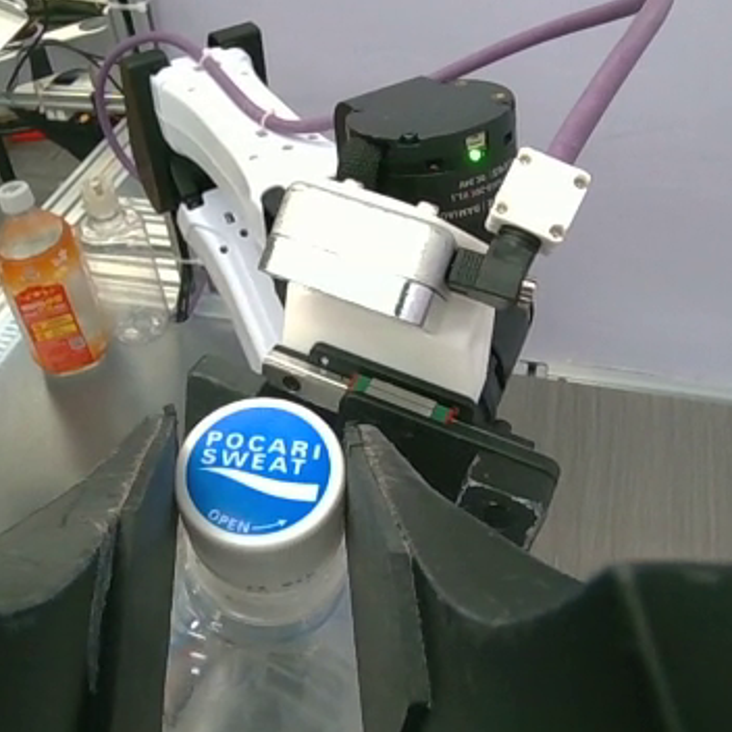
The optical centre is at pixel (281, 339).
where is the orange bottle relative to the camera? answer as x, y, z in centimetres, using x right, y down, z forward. [-22.3, -6.8, 75.4]
